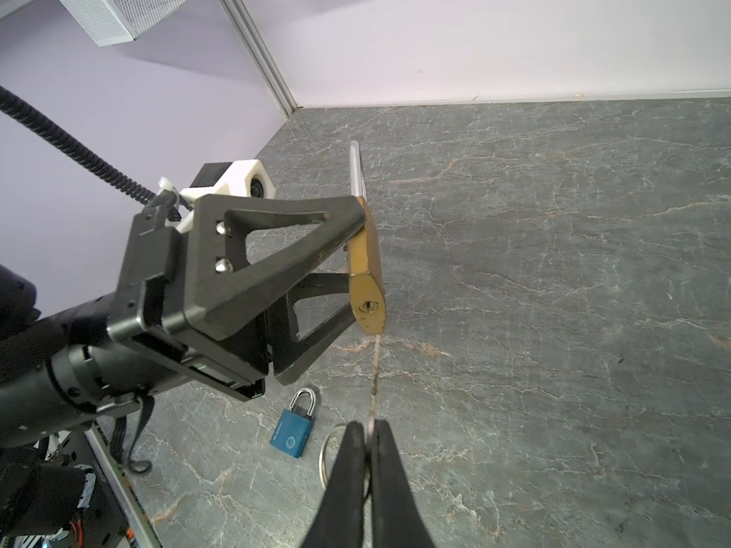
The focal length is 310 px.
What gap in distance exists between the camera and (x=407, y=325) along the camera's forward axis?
1.166ft

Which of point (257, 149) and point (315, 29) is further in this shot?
point (257, 149)

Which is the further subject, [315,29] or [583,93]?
[315,29]

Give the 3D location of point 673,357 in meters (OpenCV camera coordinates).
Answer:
(0.253, 0.064, 0.254)

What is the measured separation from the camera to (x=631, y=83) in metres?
0.412

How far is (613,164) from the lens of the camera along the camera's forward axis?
366 mm

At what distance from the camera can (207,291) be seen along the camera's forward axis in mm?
119

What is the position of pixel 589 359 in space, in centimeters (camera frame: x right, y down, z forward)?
(19.9, 7.0, 27.5)

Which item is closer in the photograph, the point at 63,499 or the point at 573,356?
the point at 573,356

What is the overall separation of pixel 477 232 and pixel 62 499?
1.862ft

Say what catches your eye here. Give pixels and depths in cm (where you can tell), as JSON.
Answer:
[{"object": "key ring", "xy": [323, 450]}, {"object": "brass padlock", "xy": [365, 265], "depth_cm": 13.0}]

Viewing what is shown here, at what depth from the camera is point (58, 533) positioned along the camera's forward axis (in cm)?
35.9

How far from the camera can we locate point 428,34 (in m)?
0.514

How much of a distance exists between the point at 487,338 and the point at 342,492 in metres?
0.284

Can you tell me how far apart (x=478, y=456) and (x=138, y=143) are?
0.737m

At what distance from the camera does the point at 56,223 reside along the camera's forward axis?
1.732 feet

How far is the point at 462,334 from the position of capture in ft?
1.077

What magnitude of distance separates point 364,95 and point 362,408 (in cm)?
60.5
